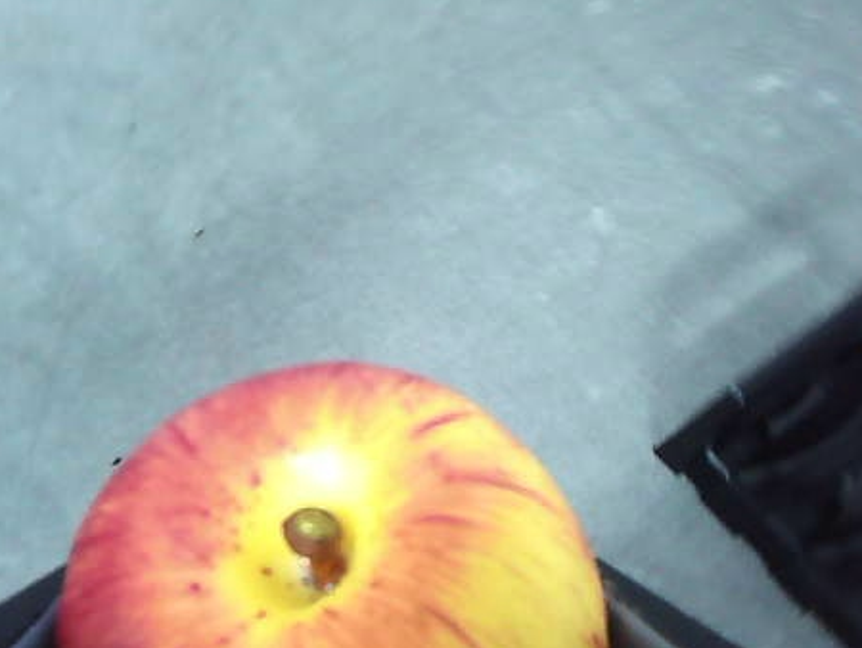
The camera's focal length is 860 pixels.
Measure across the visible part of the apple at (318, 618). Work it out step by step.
True span ≈ 6.4 cm
Edges: (60, 618), (604, 618)
Span in pixels = 604 - 60 = 544 px
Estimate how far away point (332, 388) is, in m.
0.11
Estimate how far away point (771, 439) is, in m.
0.38
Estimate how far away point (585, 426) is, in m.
0.40
